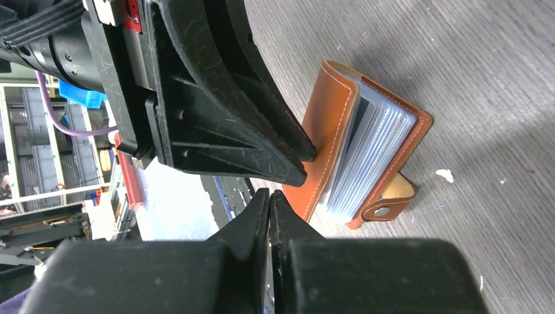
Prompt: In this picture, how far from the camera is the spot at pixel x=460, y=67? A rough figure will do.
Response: 6 inches

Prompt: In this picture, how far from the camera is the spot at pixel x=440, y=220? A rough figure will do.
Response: 7 inches

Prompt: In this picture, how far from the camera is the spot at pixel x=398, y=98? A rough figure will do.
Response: 7 inches

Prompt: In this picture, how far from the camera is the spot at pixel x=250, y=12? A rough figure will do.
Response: 11 inches

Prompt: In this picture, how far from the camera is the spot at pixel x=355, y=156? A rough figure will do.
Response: 7 inches

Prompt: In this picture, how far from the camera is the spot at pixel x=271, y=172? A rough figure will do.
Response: 7 inches

